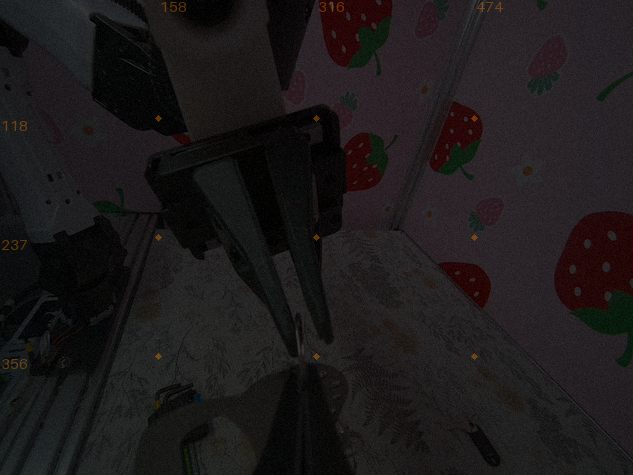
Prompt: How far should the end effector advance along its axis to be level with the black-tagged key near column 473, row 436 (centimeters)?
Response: 14.7 centimeters

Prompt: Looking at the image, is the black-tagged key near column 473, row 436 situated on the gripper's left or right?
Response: right

